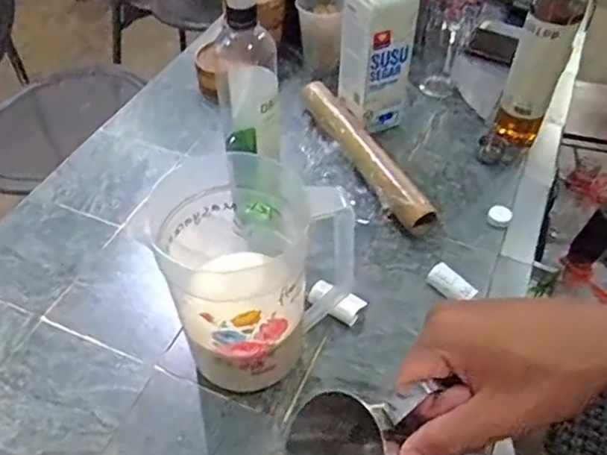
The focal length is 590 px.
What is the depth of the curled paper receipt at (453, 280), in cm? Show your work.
Opposite edges: (433, 266), (472, 298)
Actual span ≈ 5.9 cm
Span in pixels = √((472 - 433)² + (298 - 266)²) = 50 px
Depth = focal length · actual span / span in pixels = 590 · 5.9 / 50 = 69.6 cm
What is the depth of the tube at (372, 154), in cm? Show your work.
Opposite edges: (303, 88), (428, 228)
Actual span ≈ 26.4 cm
Span in pixels = √((428 - 303)² + (228 - 88)²) = 188 px
Depth = focal length · actual span / span in pixels = 590 · 26.4 / 188 = 82.9 cm
